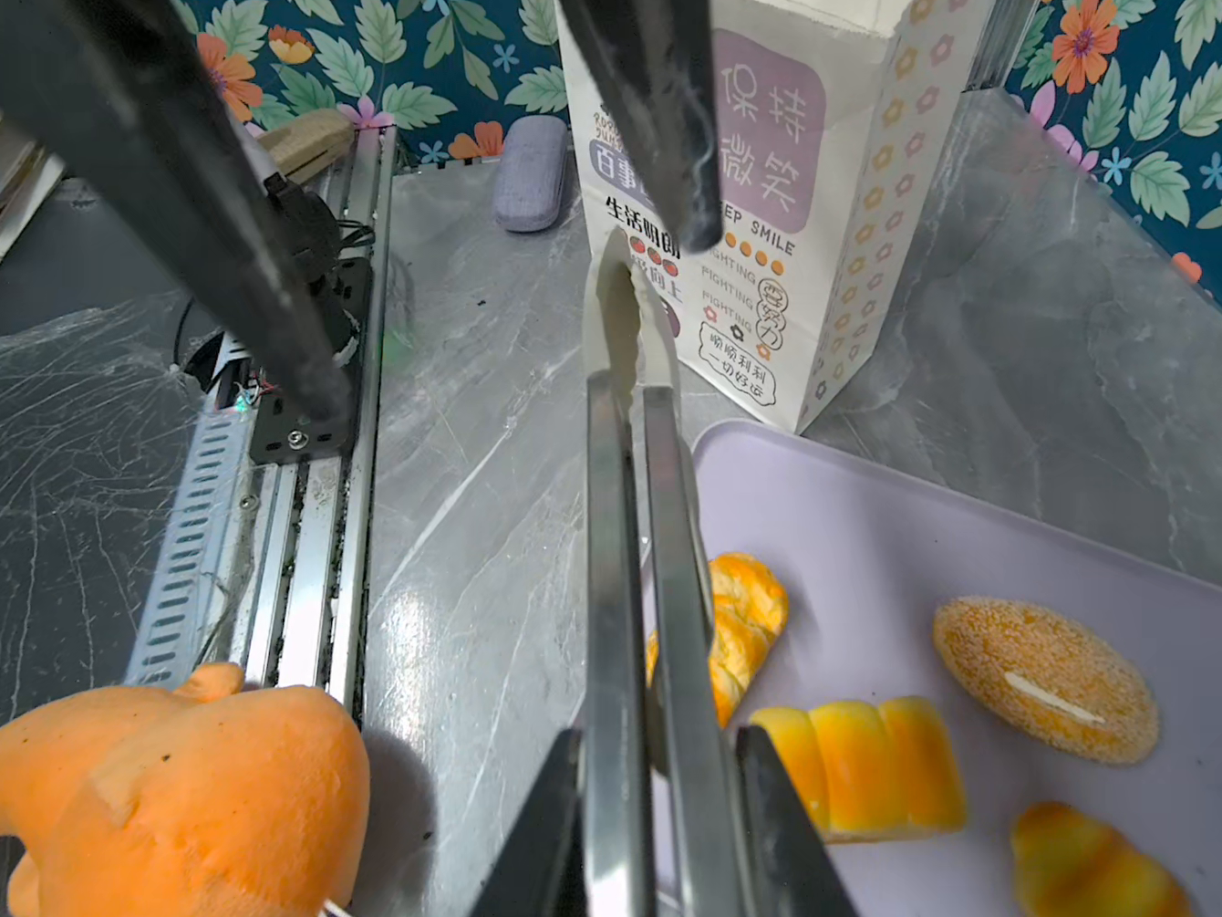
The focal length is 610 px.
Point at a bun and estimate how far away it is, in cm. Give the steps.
Position in the image: (1043, 680)
Opposite edges: (1016, 728), (1079, 623)
Size in pixels = sqrt((1079 - 1016)**2 + (728 - 623)**2) = 122 px
Physical size ~ 6.1 cm
Depth = focal length * physical size / size in pixels = 610 * 6.1 / 122 = 30.5 cm
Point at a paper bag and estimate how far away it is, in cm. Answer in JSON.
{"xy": [811, 162], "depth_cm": 30.1}
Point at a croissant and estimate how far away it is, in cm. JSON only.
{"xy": [1105, 892], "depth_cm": 26.6}
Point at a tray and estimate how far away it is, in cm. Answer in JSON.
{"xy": [973, 523], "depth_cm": 41.3}
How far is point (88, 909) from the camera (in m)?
0.229
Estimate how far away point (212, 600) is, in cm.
38.5
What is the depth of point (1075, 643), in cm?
31.8
